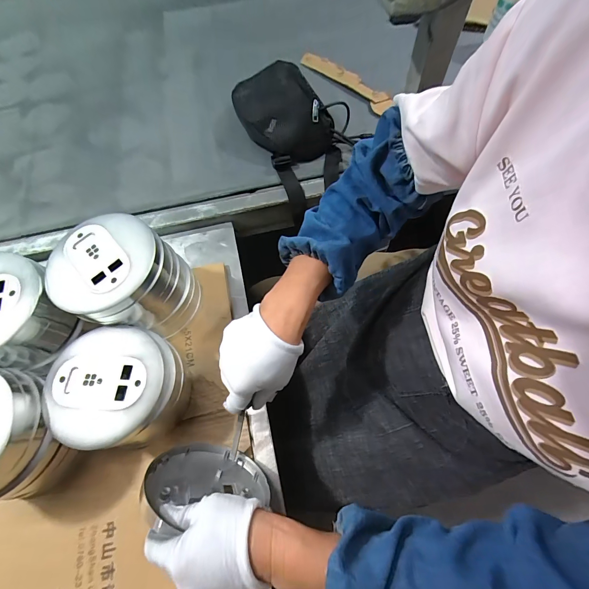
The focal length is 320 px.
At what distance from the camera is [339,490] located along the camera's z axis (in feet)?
1.471

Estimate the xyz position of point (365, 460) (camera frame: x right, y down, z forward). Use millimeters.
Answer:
(95, 222, 422)

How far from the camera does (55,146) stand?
0.625 metres

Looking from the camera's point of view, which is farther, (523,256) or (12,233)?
(12,233)

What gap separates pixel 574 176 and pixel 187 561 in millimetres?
378

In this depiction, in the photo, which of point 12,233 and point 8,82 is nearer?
point 12,233

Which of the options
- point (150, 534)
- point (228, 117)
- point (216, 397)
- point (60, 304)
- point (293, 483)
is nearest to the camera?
point (150, 534)

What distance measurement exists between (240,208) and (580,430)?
0.507m

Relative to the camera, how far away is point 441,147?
263 mm

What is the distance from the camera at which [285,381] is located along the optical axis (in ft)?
1.088

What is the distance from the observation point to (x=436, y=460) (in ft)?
1.259

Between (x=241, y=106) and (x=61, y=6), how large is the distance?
1.416 feet

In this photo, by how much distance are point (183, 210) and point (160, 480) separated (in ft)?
1.354

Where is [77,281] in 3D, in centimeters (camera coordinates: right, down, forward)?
(-24.2, -1.5, 35.2)

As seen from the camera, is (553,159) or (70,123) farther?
(70,123)

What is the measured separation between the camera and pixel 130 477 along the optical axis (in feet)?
1.300

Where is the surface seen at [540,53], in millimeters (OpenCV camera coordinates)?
(150, -146, 192)

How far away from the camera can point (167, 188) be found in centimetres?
56.4

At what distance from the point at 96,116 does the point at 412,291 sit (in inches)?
27.54

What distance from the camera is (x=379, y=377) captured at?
17.21 inches

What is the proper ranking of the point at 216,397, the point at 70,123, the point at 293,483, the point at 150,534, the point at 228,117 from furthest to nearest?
the point at 70,123, the point at 228,117, the point at 293,483, the point at 216,397, the point at 150,534

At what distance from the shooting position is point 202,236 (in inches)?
21.70

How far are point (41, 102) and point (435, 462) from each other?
3.168 ft
